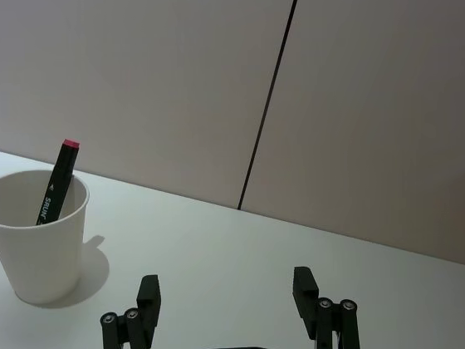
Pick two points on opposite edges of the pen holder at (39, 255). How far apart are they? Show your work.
Actual size ≈ 13.0 cm
Edges: (17, 172), (74, 286)
Apparent size = √((74 − 17)² + (286 − 172)²) = 127 px
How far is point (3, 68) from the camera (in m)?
0.458
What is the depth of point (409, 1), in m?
0.341
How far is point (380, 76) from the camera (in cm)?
38.7
